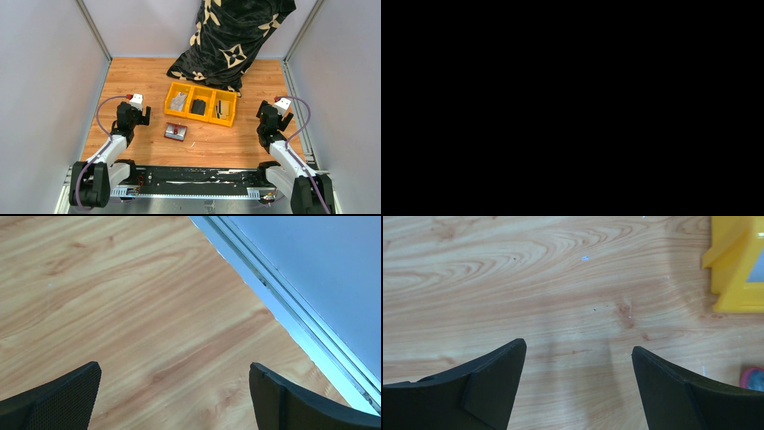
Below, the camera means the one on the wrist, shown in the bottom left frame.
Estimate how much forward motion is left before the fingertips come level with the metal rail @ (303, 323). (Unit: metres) 0.132 metres
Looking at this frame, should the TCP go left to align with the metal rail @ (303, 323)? no
